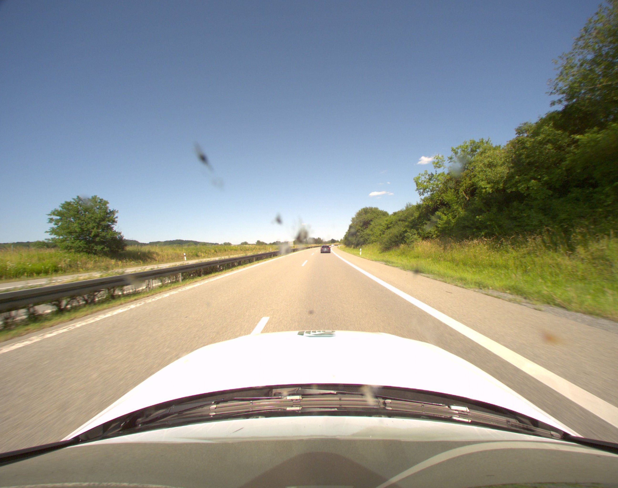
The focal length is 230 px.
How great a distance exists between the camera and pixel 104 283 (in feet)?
20.6

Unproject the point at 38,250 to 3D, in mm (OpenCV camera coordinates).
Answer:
(-28351, 829, 23864)

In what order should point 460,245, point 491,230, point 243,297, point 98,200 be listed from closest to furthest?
point 243,297 < point 491,230 < point 460,245 < point 98,200

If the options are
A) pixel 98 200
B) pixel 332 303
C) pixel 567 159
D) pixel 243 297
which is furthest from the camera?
pixel 98 200

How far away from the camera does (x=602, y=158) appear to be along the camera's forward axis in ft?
28.9

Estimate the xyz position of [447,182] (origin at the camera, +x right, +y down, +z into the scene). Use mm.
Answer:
(12160, -5382, 20903)

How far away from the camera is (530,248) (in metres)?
10.9

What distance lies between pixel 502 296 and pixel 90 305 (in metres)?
11.6

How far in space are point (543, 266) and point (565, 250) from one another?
1.18 meters

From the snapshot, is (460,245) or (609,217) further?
(460,245)

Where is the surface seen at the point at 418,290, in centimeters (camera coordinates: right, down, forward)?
(338, 153, 748)

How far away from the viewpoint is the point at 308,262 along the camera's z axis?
65.9ft

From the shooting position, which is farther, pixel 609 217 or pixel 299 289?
pixel 609 217

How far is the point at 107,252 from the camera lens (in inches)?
1059

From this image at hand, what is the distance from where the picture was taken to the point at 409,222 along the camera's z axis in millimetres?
26341

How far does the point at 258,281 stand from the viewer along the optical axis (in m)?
9.53

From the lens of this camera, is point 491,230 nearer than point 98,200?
Yes

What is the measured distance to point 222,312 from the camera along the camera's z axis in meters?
5.16

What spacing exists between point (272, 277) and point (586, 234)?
12813mm

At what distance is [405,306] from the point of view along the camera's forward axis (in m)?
5.67

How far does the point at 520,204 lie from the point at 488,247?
9.09 ft

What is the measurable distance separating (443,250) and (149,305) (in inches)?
710

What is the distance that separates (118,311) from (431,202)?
80.2 feet
